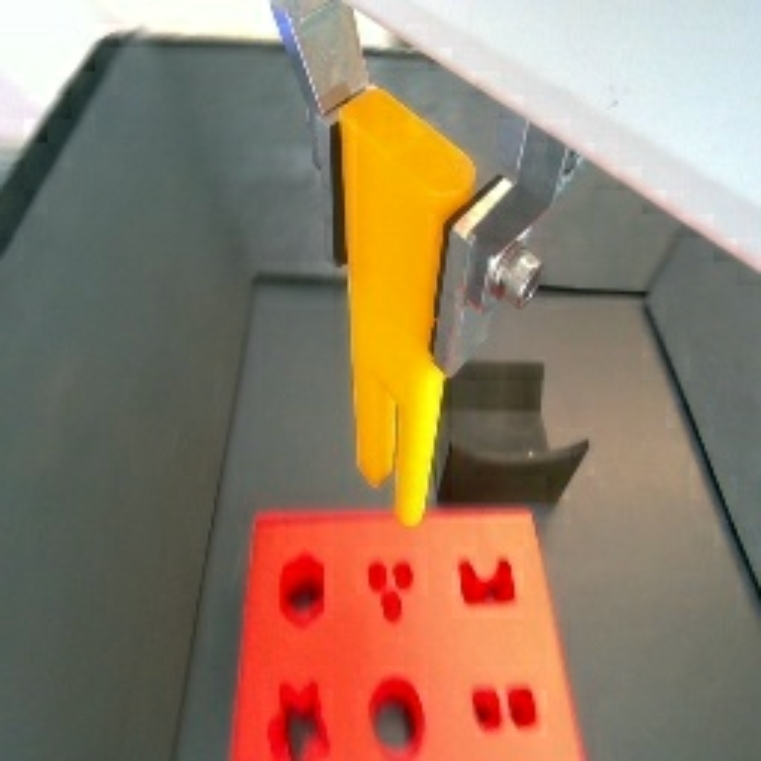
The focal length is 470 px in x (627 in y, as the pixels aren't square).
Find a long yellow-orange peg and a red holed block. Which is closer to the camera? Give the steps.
Long yellow-orange peg: at (402, 179), depth ~ 11.4 cm
Red holed block: at (444, 628), depth ~ 34.0 cm
Compare the depths: 11.4 < 34.0
Closer to the camera: long yellow-orange peg
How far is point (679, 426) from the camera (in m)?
0.503
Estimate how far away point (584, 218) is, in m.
0.579
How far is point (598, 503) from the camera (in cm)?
45.3
